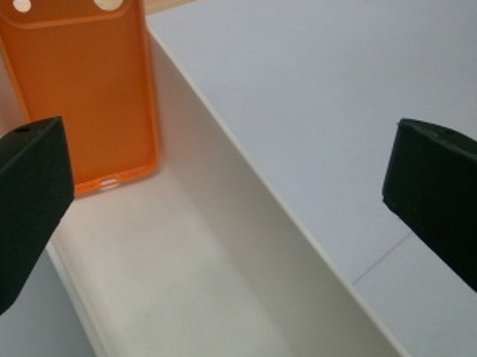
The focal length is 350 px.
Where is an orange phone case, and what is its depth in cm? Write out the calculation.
Location: (71, 44)
Edge pixels: (13, 84), (151, 66)
Size in pixels = √((151 - 13)² + (84 - 66)²) = 139 px
Real size ≈ 7.5 cm
Distance from the camera = focal length · real size / size in pixels = 350 · 7.5 / 139 = 18.9 cm
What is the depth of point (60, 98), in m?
0.201
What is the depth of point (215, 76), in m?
0.317
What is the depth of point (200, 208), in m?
0.234
